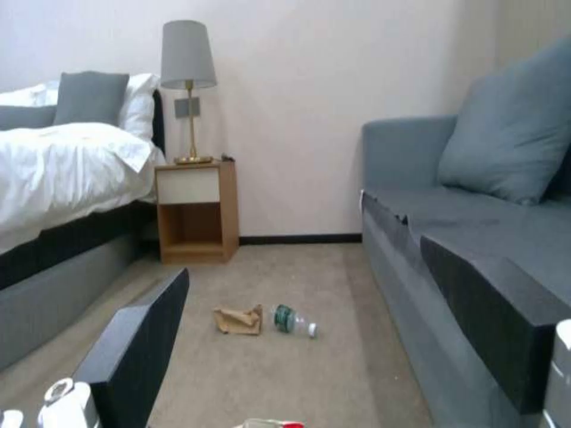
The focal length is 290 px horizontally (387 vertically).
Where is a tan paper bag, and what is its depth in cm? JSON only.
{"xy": [231, 321], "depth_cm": 102.3}
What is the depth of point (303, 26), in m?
1.747
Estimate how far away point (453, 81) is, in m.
1.705
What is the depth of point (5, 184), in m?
0.859
